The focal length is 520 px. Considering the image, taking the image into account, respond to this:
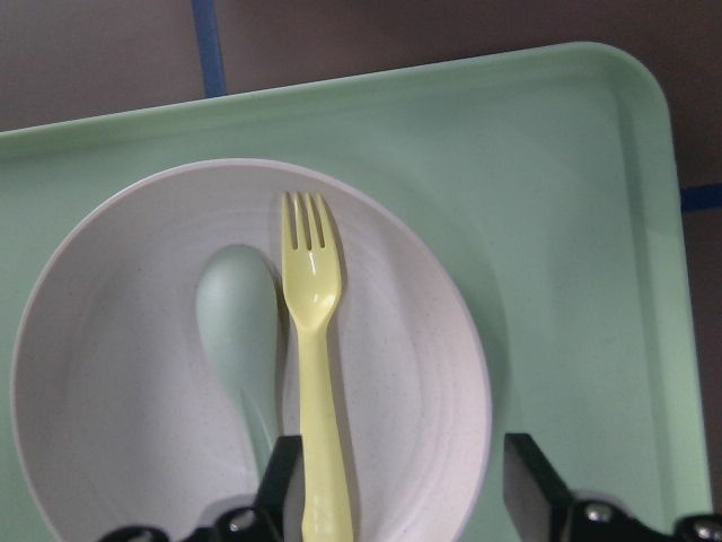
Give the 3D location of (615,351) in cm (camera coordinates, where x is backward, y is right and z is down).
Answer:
(-22.3, 10.8, 3.4)

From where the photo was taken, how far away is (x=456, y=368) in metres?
0.216

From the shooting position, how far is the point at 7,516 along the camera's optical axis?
25.1cm

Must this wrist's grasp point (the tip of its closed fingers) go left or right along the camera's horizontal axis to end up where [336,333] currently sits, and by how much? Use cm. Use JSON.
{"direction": "left", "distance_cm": 2.4}

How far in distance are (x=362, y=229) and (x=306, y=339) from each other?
0.053m

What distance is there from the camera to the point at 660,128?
0.699ft

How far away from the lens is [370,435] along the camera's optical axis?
23.2 centimetres

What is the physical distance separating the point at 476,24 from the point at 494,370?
5.90 inches

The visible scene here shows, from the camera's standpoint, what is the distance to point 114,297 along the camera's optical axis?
232 millimetres

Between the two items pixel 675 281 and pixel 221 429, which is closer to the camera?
pixel 675 281

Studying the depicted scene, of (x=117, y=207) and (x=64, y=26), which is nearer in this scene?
(x=117, y=207)

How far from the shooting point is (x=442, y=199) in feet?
0.751

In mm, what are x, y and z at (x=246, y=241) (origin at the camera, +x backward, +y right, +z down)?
(-232, -51, -14)

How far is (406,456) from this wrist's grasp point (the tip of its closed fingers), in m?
0.073

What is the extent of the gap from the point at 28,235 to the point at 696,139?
0.301 m

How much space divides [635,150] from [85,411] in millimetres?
264

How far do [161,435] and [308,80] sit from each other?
173 millimetres

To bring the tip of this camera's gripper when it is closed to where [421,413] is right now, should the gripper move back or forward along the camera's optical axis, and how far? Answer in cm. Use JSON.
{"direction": "forward", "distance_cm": 6.6}

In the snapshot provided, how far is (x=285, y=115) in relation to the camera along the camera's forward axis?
23.4 centimetres

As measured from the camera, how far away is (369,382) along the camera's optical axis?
23.0 centimetres

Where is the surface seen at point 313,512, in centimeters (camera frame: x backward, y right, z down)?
(-22.2, -2.1, 10.2)

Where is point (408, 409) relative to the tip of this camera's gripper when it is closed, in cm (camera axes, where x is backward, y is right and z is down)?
(-6.7, 0.8, 0.2)

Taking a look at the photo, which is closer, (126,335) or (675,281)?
(675,281)

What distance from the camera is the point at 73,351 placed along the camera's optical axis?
0.757 ft

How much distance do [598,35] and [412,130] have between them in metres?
0.087
